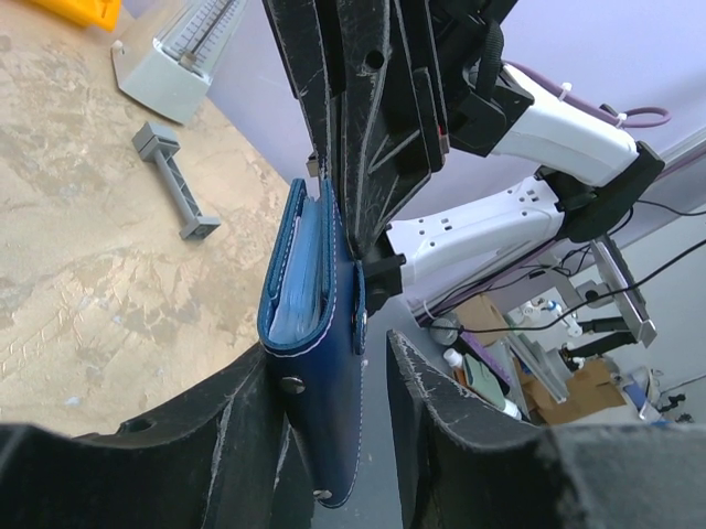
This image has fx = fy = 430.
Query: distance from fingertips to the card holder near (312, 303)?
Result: About 1.4 in.
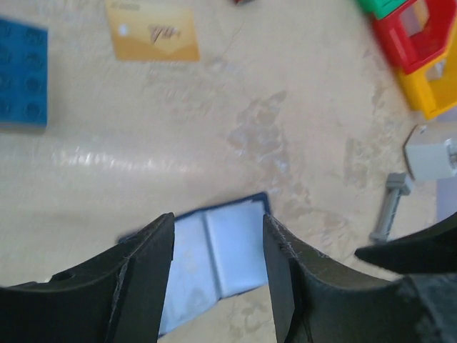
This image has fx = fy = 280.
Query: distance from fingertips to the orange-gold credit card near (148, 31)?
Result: About 8.0 in.
